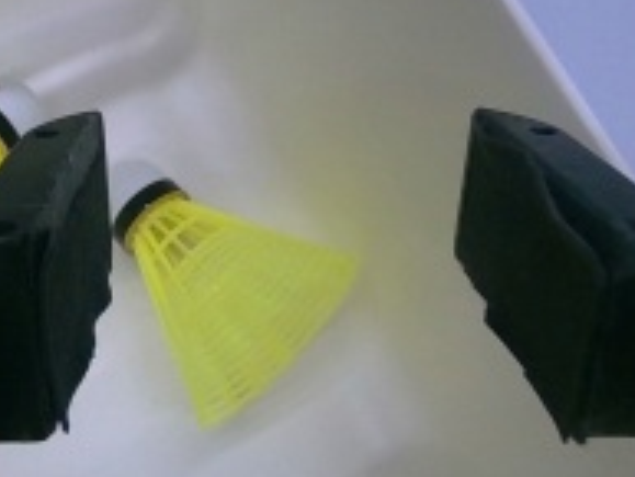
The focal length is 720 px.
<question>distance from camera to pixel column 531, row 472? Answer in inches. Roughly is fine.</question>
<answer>10</answer>
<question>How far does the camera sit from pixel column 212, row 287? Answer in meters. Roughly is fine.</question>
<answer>0.20</answer>
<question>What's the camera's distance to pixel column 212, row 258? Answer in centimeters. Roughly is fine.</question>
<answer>20</answer>
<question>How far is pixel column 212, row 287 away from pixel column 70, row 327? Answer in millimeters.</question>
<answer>121</answer>
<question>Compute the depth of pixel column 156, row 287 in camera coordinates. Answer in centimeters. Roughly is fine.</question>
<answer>20</answer>
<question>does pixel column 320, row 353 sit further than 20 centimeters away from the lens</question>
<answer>yep</answer>
